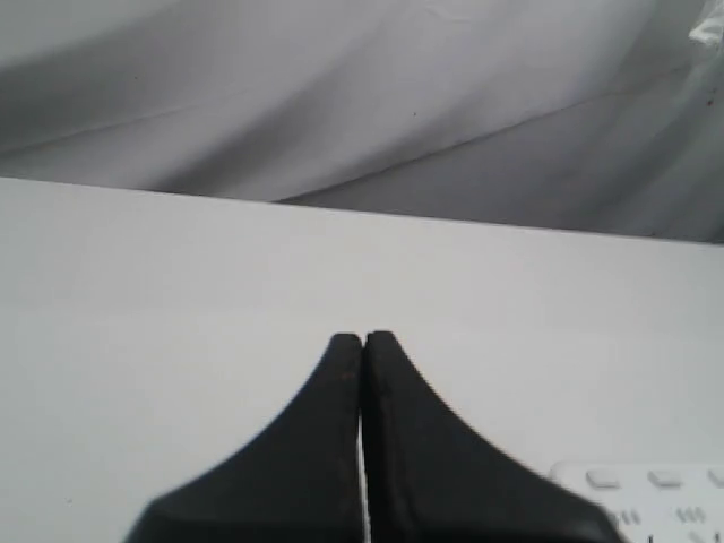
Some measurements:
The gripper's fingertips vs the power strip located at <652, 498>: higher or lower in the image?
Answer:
higher
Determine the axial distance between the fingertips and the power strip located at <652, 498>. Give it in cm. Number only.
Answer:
14.3
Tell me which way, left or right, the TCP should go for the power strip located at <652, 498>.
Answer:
right
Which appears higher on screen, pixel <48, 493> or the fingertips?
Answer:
the fingertips
